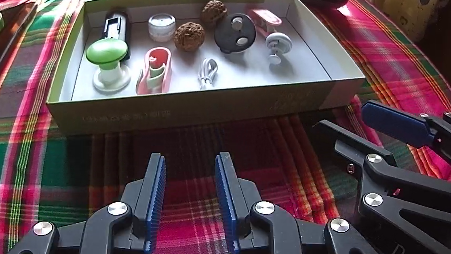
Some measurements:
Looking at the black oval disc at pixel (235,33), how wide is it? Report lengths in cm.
4
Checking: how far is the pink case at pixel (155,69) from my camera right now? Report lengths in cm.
19
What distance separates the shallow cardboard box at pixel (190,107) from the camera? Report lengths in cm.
16
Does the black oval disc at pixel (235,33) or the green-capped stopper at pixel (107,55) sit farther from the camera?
black oval disc
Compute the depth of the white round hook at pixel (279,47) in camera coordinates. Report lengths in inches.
9
